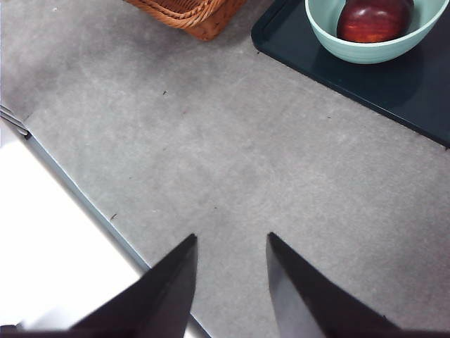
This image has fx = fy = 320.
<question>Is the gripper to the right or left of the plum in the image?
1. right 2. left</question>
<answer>2. left</answer>
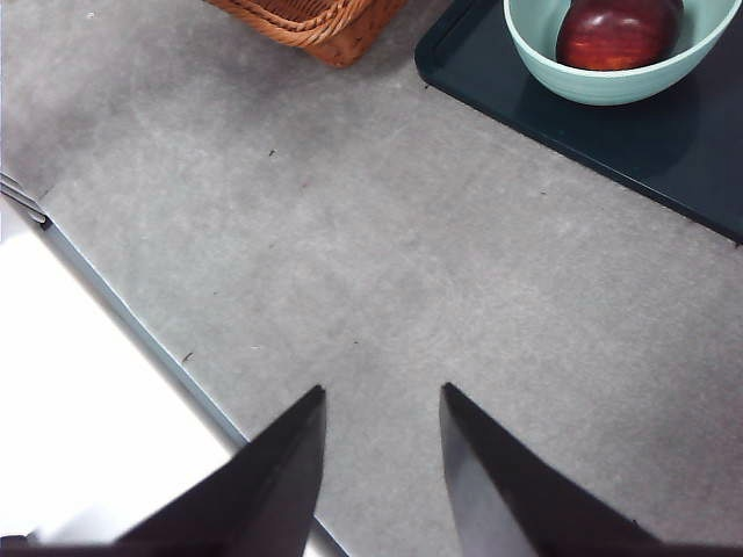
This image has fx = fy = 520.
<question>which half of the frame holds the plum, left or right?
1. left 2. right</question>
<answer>2. right</answer>
